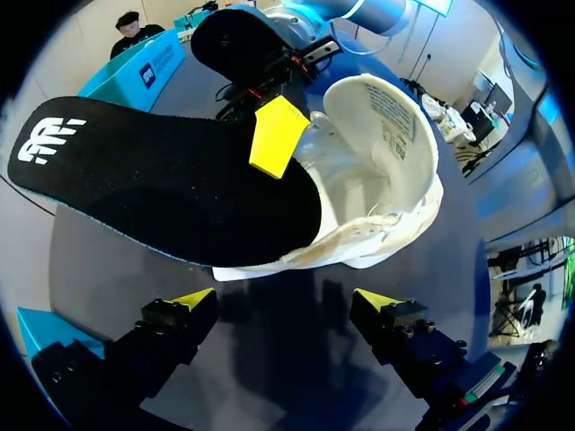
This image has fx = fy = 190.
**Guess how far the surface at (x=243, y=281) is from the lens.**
The depth is 7.5 in.

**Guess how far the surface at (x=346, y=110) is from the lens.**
The depth is 3.8 in.

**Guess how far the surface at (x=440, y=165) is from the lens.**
The depth is 10.1 in.

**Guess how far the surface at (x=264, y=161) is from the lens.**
The depth is 3.5 in.

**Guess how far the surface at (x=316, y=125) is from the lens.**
The depth is 4.6 in.

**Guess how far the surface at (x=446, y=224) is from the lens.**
The depth is 8.5 in.

